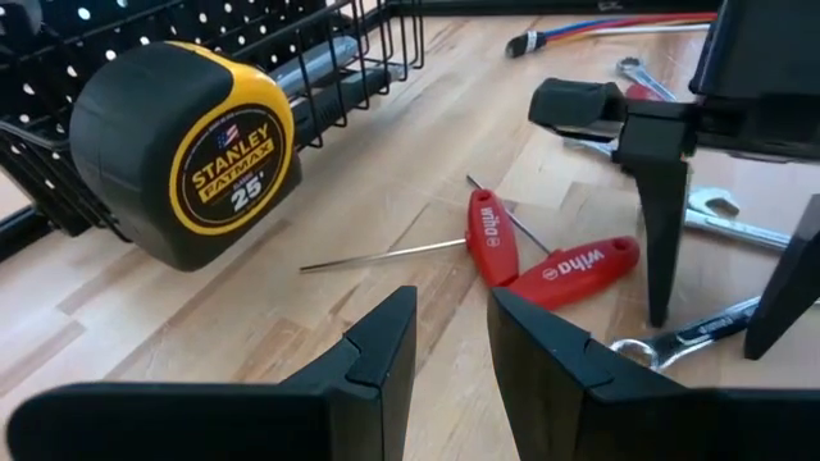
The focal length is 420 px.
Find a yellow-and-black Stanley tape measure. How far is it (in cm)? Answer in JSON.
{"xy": [186, 153], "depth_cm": 15.1}
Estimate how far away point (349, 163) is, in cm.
34.2
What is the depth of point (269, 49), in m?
0.37
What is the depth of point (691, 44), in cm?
40.3
